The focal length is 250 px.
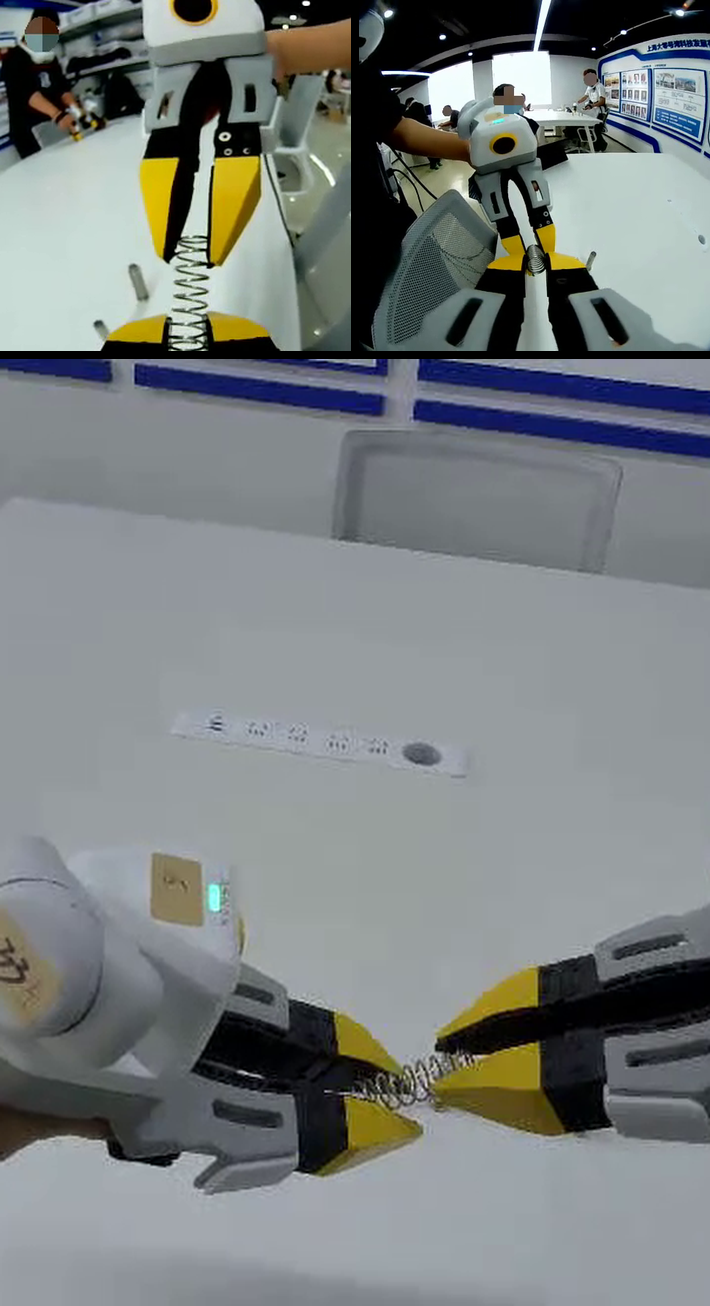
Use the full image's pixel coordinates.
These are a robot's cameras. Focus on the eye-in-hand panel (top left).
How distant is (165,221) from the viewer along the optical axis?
0.352ft

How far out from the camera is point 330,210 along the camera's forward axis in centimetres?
29.2

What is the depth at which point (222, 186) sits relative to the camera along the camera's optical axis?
105 millimetres

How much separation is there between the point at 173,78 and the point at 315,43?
185 mm

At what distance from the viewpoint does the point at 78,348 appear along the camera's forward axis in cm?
22.6

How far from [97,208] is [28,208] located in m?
0.225

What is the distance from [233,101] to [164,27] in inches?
2.51

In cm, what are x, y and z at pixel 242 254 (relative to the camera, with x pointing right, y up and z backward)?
(10.0, -11.8, -35.2)

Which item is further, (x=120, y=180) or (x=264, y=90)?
(x=120, y=180)

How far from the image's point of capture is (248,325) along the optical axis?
0.081 m

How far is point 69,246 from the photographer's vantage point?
0.418 metres

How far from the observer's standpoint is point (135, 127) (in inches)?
54.56

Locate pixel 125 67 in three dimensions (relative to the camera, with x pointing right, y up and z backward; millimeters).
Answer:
(-517, 1128, -2399)

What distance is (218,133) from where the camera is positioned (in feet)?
0.394

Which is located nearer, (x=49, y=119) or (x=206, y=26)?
(x=206, y=26)

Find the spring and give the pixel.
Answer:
[190, 298]

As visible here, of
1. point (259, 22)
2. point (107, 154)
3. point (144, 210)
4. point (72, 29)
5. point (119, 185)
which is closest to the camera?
point (259, 22)

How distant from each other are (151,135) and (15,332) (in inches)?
12.73
